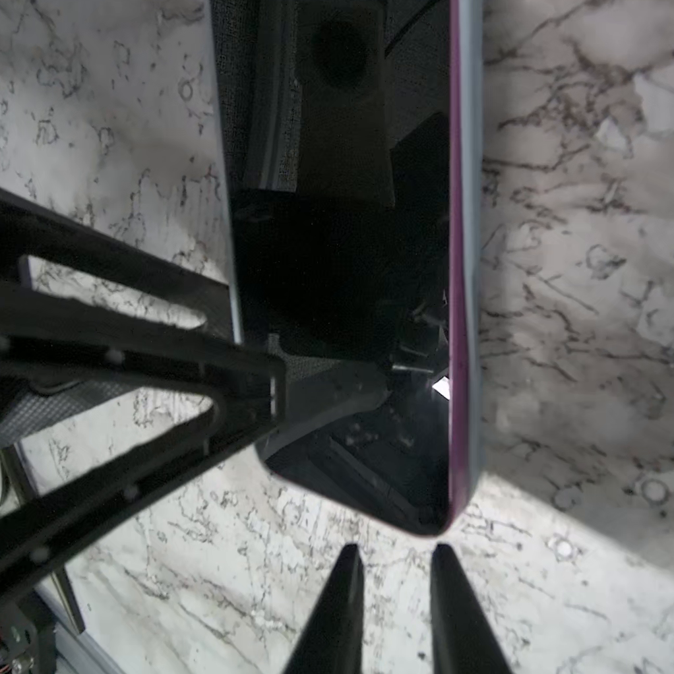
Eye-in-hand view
[INFO] finger alignment to the phone: Left: 0.5 cm / up: 5.4 cm
[INFO] approach-axis distance from the fingertips to the phone: 4.6 cm
